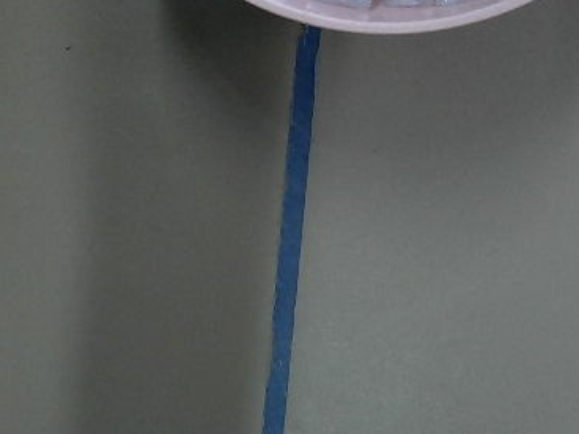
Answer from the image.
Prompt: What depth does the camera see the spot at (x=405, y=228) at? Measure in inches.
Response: 13.3

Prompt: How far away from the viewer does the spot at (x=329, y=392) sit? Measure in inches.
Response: 14.0

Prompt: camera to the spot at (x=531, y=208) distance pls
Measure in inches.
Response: 12.9

